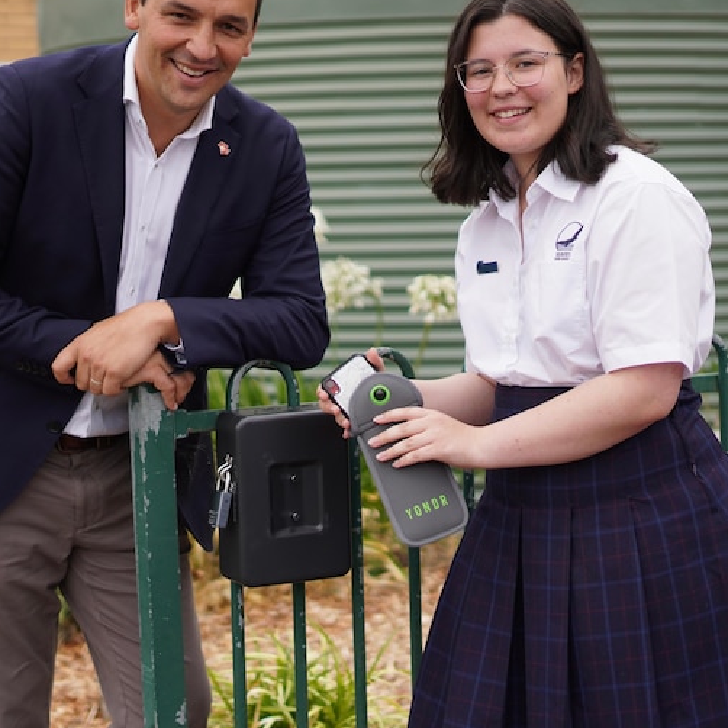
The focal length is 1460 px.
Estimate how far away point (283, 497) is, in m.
2.744
